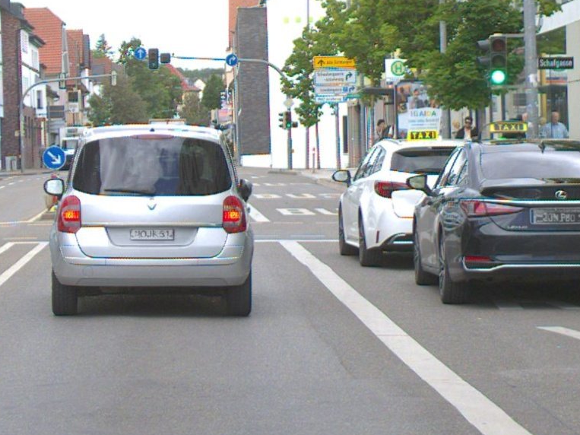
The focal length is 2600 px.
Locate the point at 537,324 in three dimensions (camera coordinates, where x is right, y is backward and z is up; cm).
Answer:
(196, -2071, -84)

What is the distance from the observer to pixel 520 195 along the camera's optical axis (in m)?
22.2

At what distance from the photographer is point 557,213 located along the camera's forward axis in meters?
21.9

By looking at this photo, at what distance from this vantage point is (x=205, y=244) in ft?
66.8

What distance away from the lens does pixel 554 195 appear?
21.9 meters

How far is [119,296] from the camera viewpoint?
2104cm

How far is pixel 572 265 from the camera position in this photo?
869 inches

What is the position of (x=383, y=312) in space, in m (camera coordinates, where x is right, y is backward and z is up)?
(0.78, -21.75, -0.79)

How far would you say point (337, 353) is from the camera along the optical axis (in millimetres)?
17608

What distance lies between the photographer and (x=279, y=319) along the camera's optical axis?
20979mm

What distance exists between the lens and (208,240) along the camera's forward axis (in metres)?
20.4

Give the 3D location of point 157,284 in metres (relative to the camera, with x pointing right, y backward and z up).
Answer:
(-1.04, -20.51, -0.52)

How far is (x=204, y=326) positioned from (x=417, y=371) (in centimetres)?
382
